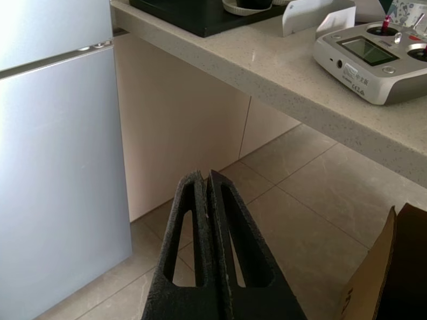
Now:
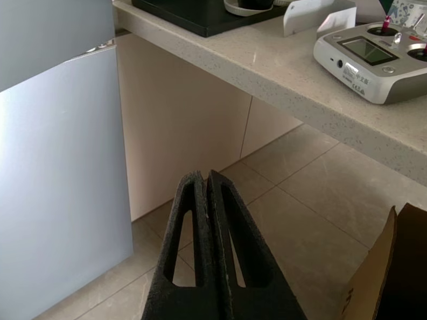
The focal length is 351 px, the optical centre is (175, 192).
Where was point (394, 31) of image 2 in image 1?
[394, 31]
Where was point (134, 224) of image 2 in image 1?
[133, 225]
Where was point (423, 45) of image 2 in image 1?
[423, 45]
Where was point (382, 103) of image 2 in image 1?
[382, 104]
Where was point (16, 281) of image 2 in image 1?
[14, 282]
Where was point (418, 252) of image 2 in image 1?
[417, 252]
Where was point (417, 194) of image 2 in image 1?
[416, 193]
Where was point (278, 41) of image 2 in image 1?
[277, 40]
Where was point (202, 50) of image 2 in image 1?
[200, 50]
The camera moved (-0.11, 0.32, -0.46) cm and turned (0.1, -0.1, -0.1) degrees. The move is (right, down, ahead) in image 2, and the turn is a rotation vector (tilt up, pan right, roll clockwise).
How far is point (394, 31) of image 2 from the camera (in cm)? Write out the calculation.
Match in image 1: (394, 31)
Lens distortion: small
Without the rotation = (394, 31) rotated by (-0.1, 0.1, 0.1) degrees = (395, 32)
Disparity in x = 395 - 394 = 1 px, too small to triangulate
Depth ≈ 54.5 cm
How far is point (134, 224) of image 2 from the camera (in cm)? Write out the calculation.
Match in image 1: (133, 225)
Lens distortion: small
Without the rotation = (133, 225) rotated by (-0.1, 0.1, 0.1) degrees = (134, 226)
Disparity in y = 226 - 224 = 2 px, too small to triangulate
Depth ≈ 138.2 cm
